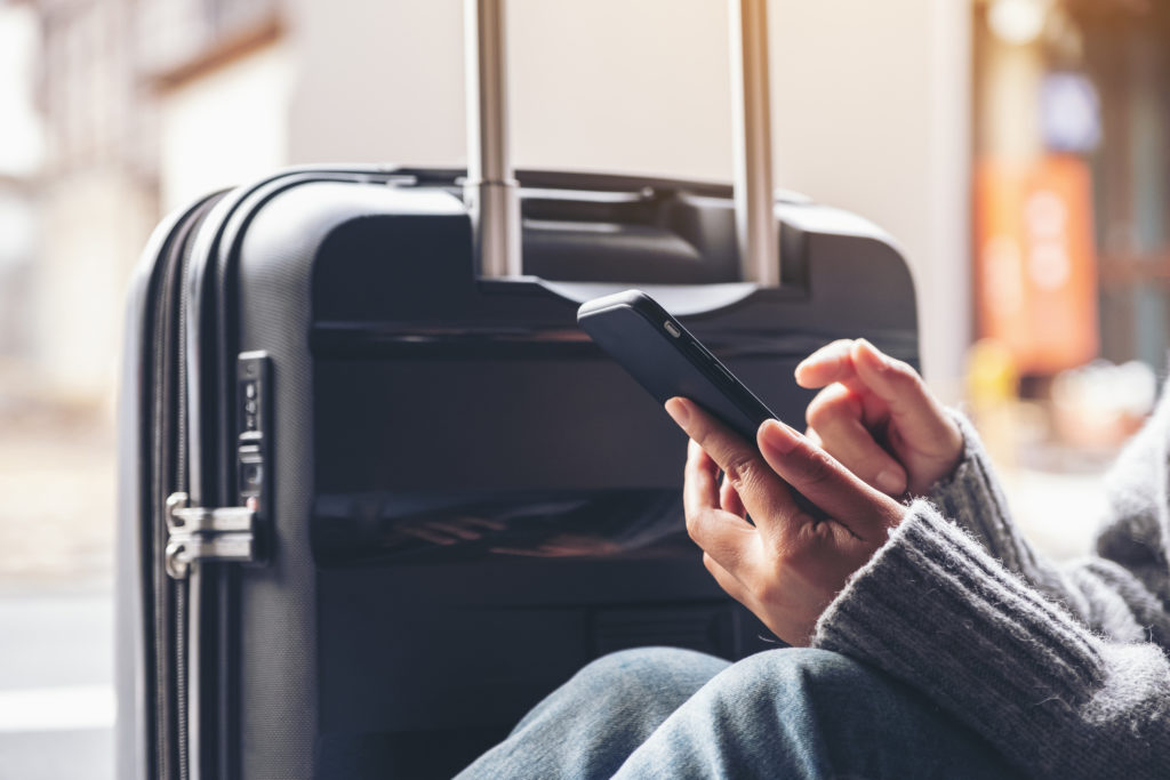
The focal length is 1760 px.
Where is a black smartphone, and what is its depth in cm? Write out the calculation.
Position in the image: (671, 358)
Opposite edges: (586, 302), (760, 424)
Size in the image = sqrt((760 - 586)**2 + (424 - 302)**2) = 213 px
Real size ~ 10.0 cm
Depth = focal length * real size / size in the image = 1760 * 10.0 / 213 = 82.6 cm
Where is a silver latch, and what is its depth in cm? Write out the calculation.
Position in the image: (206, 535)
Opposite edges: (166, 536), (255, 532)
Size in the image = sqrt((255 - 166)**2 + (536 - 532)**2) = 89 px
Real size ~ 5.0 cm
Depth = focal length * real size / size in the image = 1760 * 5.0 / 89 = 98.9 cm
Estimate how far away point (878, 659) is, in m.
0.80
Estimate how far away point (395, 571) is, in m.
0.98
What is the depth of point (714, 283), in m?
1.13
